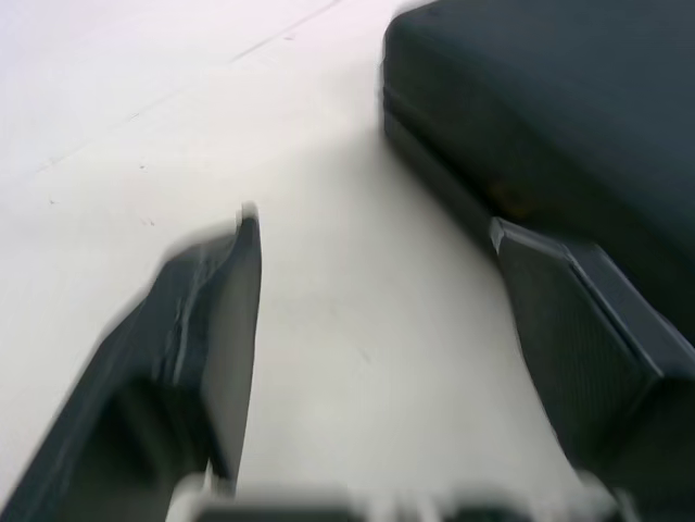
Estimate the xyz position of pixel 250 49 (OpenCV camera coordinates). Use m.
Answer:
(-0.070, -0.151, 0.303)

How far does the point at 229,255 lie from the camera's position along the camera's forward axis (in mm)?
71

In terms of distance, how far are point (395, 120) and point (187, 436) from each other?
0.581 ft

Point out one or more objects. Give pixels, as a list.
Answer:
- case (543, 131)

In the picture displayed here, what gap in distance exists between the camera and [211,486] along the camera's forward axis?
68 mm

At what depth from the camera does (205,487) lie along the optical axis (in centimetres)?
6.8

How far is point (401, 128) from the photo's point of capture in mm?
203

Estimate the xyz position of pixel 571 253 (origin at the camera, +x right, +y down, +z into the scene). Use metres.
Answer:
(0.037, -0.001, 0.069)

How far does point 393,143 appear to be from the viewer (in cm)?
21.4

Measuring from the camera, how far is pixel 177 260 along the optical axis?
6.8 centimetres

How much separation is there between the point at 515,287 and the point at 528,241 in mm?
12

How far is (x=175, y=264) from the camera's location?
67 mm

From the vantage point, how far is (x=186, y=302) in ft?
0.200
